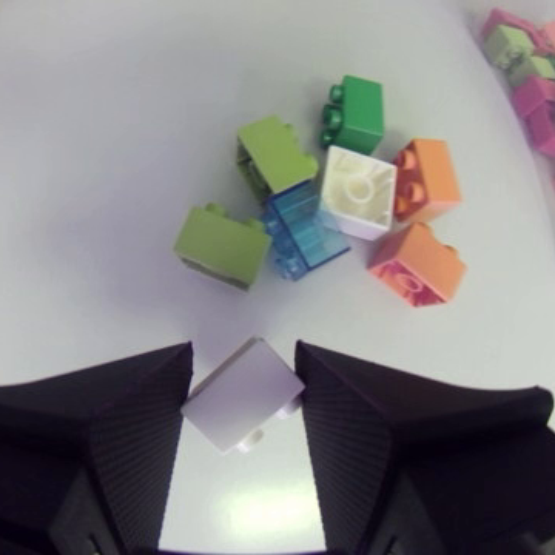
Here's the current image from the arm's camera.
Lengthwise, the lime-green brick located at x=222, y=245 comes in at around 3.1 centimeters.
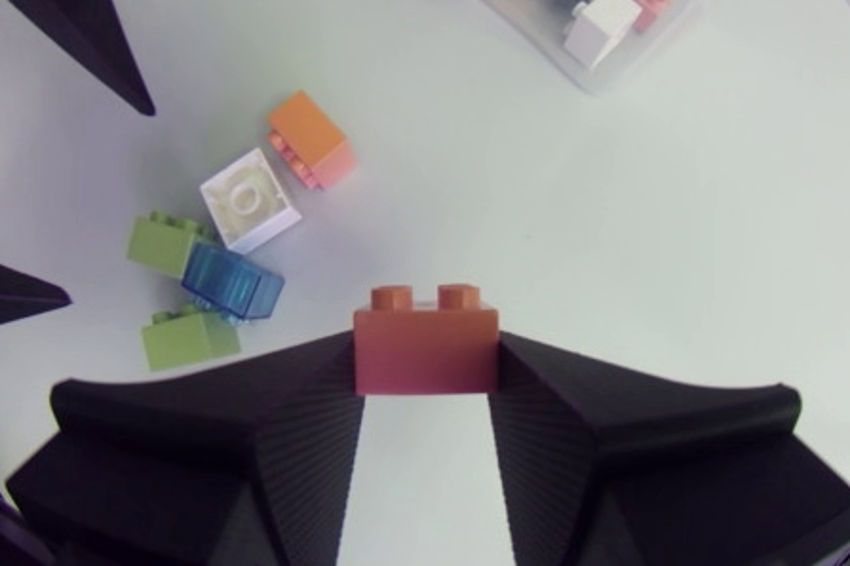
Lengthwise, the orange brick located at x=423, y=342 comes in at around 3.2 centimeters.
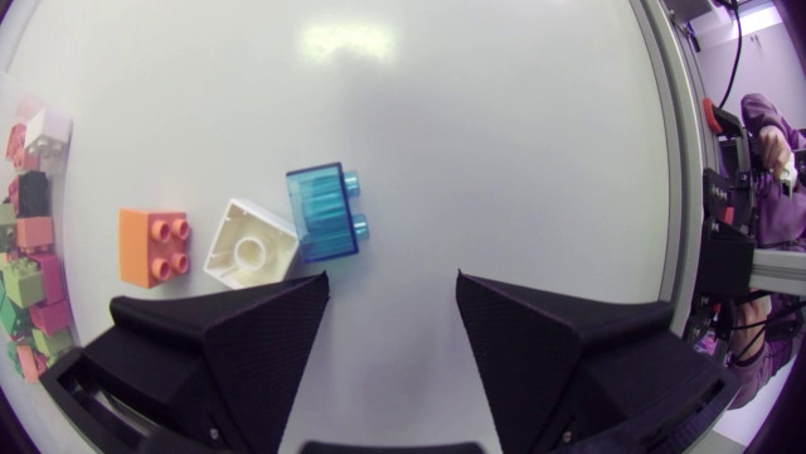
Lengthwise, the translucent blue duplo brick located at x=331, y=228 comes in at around 3.1 centimeters.
